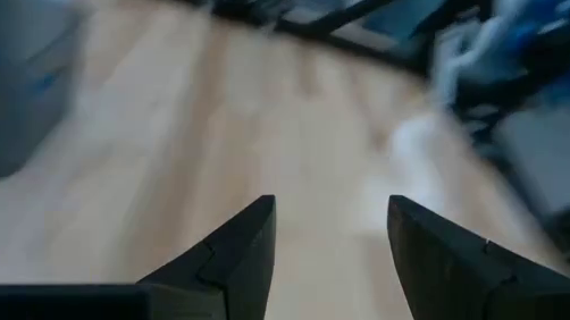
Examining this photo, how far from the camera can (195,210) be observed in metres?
0.265

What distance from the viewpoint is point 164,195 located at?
0.267 m

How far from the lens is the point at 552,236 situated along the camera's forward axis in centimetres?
37.7

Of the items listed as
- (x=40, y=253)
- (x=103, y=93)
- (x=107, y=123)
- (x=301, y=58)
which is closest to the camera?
(x=40, y=253)

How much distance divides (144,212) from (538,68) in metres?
0.759

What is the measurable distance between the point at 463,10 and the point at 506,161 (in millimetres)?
295

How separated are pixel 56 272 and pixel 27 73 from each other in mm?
132

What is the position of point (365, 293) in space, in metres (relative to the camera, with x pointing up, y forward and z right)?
(-0.091, 0.253, 0.055)

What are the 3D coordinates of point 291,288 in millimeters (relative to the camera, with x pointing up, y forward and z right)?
(-82, 238, 4)

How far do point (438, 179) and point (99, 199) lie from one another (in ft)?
1.086

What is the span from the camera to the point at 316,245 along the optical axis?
0.273 metres

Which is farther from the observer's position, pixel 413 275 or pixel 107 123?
pixel 107 123

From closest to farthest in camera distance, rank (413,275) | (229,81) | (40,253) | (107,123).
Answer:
(413,275)
(40,253)
(107,123)
(229,81)

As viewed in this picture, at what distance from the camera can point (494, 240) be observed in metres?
0.345

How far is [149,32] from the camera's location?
46.6 centimetres

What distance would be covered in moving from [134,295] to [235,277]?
0.096ft

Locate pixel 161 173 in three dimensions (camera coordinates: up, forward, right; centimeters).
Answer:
(-1.0, 28.3, -9.3)

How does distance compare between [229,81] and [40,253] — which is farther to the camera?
[229,81]

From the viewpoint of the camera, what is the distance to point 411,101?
0.565 m

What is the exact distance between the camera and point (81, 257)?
214 mm

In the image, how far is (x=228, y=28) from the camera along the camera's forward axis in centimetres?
56.3

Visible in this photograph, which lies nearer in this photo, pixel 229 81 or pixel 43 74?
pixel 43 74

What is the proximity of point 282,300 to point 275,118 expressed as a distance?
21.3 centimetres
